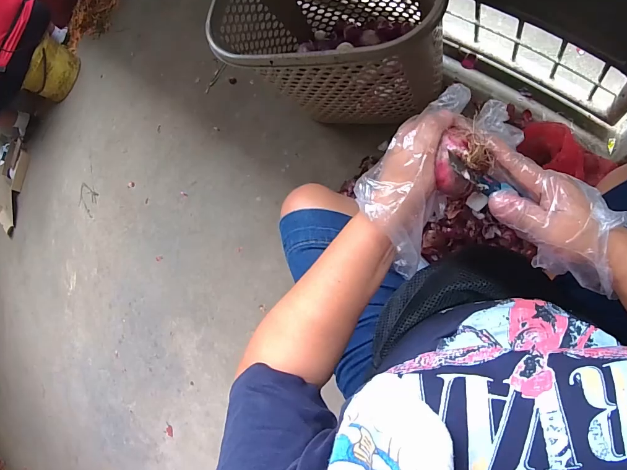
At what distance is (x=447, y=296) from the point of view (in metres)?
0.38

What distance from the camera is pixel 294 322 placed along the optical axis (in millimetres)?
312

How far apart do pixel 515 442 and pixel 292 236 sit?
40.2 cm

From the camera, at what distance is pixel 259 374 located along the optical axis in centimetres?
30.3

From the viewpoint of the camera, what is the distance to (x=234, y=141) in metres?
1.07

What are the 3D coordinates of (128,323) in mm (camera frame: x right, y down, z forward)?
(-651, 307, 1181)

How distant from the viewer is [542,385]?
0.629 feet

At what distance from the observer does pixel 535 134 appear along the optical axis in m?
0.66

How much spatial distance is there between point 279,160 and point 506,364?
846 mm

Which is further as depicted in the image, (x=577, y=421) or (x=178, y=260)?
(x=178, y=260)

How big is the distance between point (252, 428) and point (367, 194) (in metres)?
0.20

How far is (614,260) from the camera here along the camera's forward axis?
0.22 m

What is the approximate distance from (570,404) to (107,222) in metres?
1.42

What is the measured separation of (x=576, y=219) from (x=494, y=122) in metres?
0.10

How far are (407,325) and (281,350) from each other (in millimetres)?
143

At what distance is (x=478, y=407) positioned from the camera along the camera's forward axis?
0.20 meters

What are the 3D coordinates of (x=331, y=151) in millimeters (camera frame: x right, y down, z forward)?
(42, -204, 928)

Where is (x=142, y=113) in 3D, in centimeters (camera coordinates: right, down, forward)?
(-64.4, -40.9, 123.8)

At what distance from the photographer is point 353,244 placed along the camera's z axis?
0.30m
